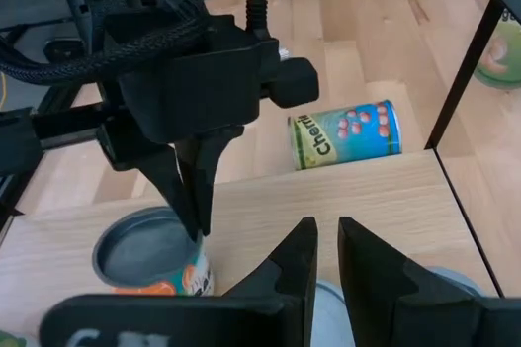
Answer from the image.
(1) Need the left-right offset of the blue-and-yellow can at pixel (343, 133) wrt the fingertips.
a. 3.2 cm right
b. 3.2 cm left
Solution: a
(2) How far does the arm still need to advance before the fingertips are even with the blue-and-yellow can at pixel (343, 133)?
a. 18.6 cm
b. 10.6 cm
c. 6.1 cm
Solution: a
